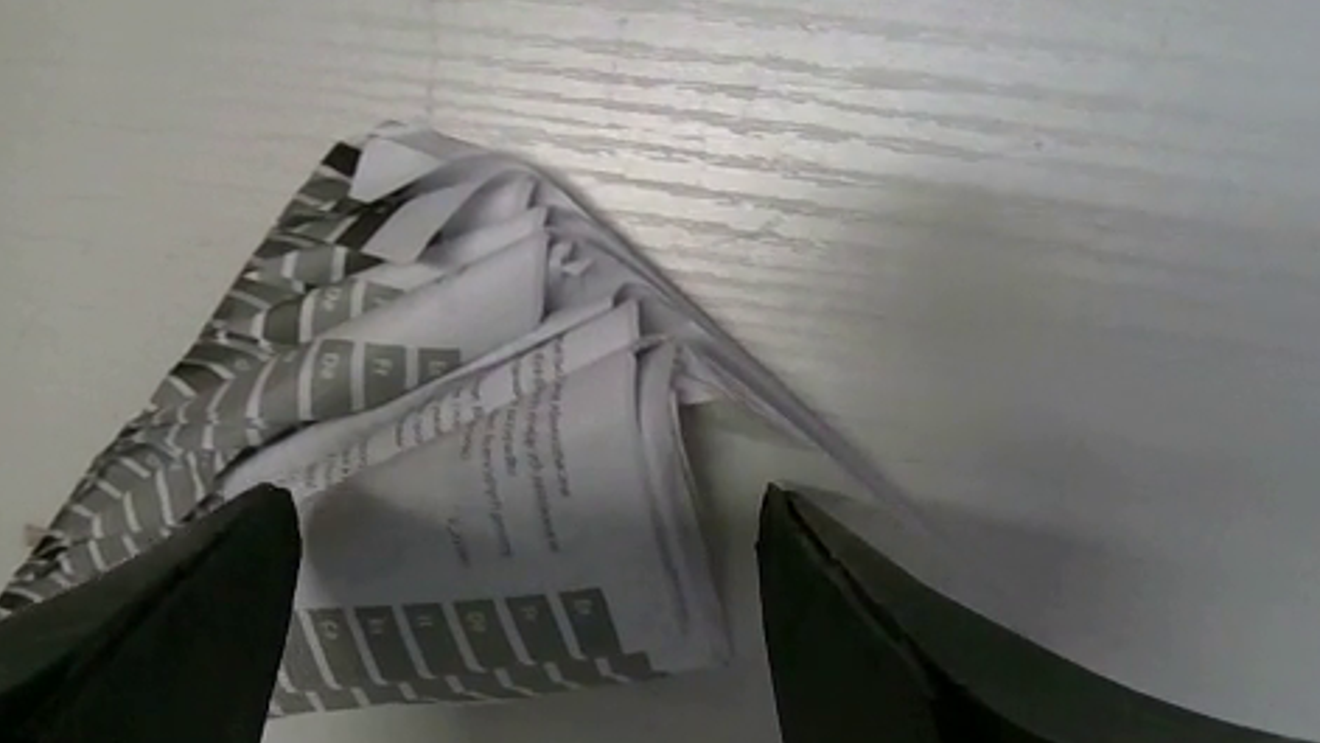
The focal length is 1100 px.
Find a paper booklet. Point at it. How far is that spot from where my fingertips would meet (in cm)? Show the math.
Where the fingertips would meet: at (525, 517), depth ≈ 14.9 cm
Paper booklet: at (444, 357), depth ≈ 15.6 cm
Ahead = object depth − fingertip depth = 15.6 − 14.9 = 0.7 cm
Right of the fingertips ≈ -1.2 cm
Down from the fingertips ≈ -2.2 cm
Straight-line distance = √(ahead² + right² + down²) = √(0.7² + (-1.2)² + (-2.2)²) = 2.6 cm
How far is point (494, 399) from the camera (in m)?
0.151
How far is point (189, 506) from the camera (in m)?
0.177
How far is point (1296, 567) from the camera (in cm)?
14.8
